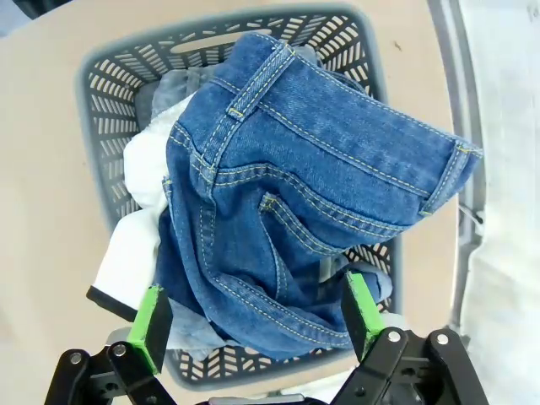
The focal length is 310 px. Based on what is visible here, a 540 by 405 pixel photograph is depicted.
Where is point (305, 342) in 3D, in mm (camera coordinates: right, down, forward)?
(24, 89, 193)

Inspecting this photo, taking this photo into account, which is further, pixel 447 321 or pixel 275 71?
pixel 447 321

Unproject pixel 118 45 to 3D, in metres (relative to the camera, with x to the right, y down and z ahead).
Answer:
(-0.106, -0.115, 0.174)

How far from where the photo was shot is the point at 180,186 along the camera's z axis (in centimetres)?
18.1

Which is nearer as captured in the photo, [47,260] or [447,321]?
[47,260]

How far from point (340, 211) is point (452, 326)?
209.9cm

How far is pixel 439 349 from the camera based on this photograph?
82 mm

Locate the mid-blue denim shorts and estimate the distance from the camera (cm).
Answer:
(295, 203), 18.8 cm

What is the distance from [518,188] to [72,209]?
163.6 cm

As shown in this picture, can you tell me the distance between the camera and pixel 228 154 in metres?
0.175

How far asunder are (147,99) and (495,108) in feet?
5.038

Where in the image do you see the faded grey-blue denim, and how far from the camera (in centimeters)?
[173, 89], 26.8 centimeters

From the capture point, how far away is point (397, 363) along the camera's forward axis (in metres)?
0.081

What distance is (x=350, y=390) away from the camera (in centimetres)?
7.3

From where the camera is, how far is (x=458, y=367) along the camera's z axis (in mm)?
73

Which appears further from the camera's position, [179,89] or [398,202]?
[179,89]

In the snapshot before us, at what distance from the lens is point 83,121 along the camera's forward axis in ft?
0.593

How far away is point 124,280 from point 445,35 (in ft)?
5.500

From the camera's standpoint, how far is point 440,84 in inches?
13.53
